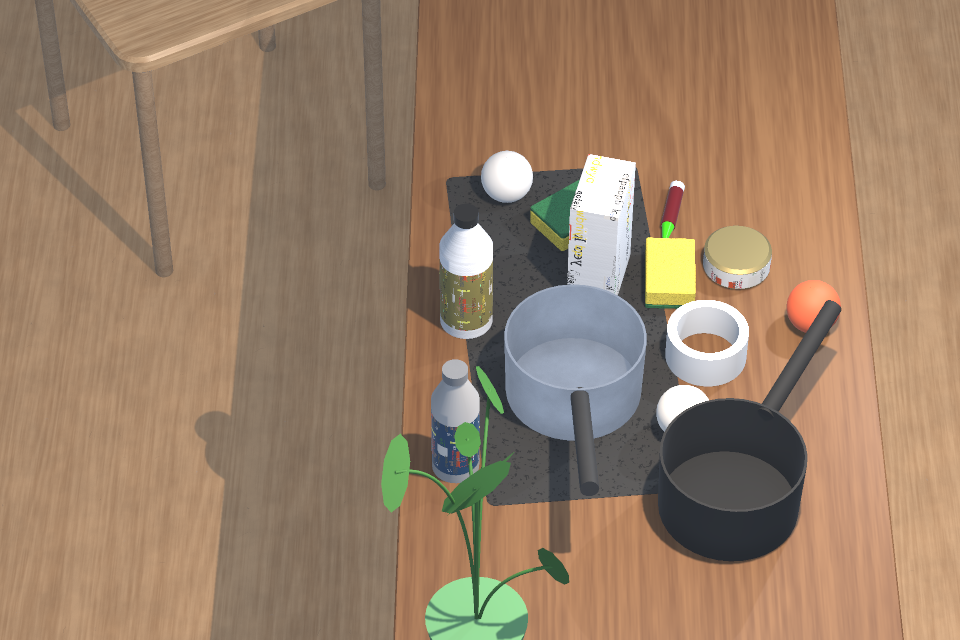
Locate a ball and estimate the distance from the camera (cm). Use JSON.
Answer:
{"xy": [809, 302], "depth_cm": 353.1}

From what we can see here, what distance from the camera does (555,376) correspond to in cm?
352.3

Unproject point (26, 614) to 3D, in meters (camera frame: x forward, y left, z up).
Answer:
(4.064, 0.638, -0.414)

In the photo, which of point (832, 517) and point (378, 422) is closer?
point (832, 517)

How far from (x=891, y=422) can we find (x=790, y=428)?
0.98 meters

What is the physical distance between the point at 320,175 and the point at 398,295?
29.4 cm

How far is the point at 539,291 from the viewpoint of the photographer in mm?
3494

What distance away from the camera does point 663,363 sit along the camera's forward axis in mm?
3543

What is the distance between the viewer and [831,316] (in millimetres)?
3434

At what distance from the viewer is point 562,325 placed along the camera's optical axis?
354.8cm

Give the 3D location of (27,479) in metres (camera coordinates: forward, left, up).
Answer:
(4.229, 0.663, -0.234)

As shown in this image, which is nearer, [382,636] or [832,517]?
[832,517]

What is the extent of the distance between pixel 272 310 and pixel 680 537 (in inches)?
50.00

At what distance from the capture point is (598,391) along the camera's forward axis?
3.40m

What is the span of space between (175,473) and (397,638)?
1046 millimetres

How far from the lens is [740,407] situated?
338.5cm

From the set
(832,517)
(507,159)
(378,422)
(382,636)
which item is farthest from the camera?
(378,422)

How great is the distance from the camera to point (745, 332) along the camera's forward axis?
3513mm
